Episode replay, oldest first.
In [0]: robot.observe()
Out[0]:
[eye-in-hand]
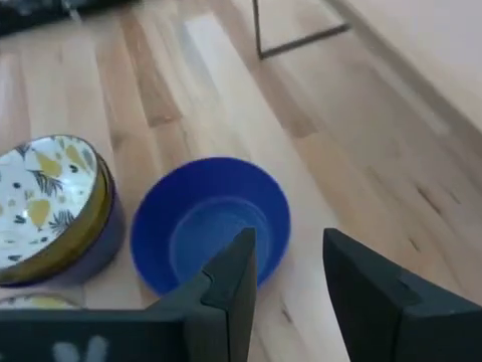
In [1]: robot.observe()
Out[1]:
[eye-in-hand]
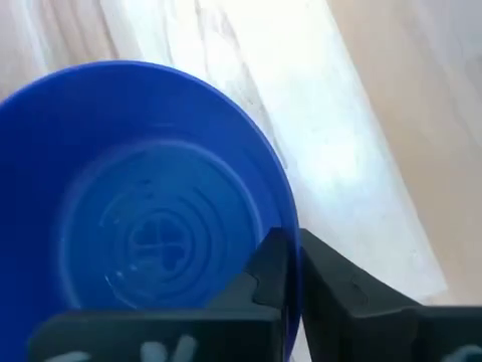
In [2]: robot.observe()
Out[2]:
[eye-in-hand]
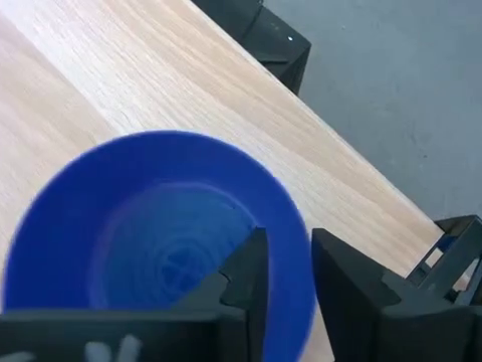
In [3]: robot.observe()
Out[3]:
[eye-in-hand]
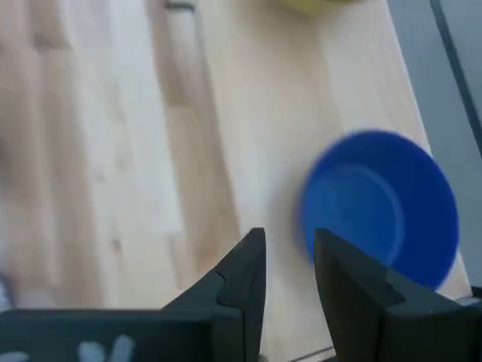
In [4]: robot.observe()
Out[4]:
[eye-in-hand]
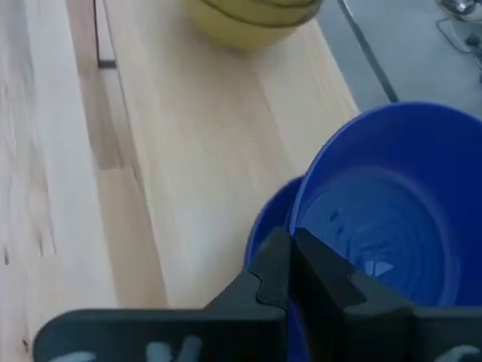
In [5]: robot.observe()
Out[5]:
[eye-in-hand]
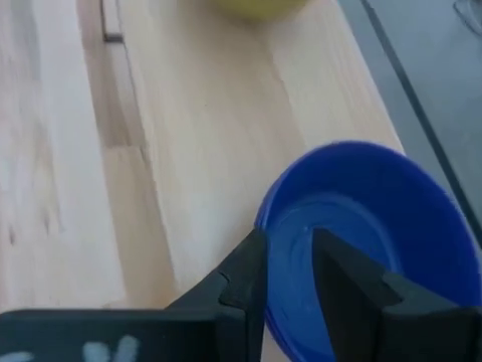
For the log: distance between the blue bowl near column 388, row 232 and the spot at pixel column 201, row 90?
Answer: Best guess: 14.8 centimetres.
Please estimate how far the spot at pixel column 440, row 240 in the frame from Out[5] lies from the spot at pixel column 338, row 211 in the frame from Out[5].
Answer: Close to 5.2 centimetres.
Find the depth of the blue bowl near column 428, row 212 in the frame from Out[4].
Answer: I'd estimate 15.6 centimetres.
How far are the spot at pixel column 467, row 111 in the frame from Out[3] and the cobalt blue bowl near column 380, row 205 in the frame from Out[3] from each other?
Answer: Around 179.9 centimetres.
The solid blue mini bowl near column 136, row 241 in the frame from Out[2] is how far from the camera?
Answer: Its depth is about 14.8 centimetres.
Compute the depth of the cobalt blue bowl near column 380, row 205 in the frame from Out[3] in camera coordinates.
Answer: Maybe 27.4 centimetres.
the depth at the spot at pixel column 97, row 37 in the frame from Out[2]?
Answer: Roughly 20.6 centimetres.
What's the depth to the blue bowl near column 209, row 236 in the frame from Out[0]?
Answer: Its depth is about 28.5 centimetres.
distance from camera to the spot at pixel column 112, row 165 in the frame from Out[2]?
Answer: Its depth is about 14.4 centimetres.
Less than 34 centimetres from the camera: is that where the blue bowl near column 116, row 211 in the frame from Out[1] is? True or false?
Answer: true
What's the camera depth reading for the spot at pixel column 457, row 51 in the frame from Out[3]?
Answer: I'd say 173.6 centimetres.
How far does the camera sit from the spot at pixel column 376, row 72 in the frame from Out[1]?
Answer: 14.1 centimetres or so.
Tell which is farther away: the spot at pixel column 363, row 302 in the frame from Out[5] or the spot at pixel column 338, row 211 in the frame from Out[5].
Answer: The spot at pixel column 338, row 211 in the frame from Out[5], by depth.
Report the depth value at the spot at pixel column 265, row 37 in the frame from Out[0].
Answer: It's 43.2 centimetres away.
